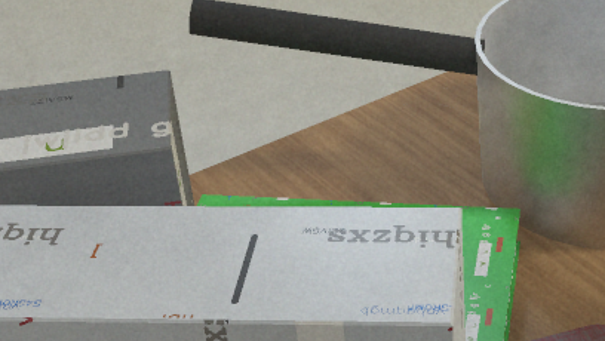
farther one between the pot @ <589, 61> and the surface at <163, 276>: pot @ <589, 61>
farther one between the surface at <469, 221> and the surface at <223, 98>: surface at <223, 98>
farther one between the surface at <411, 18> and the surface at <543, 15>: surface at <411, 18>
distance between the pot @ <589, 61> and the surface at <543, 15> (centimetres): 5.1
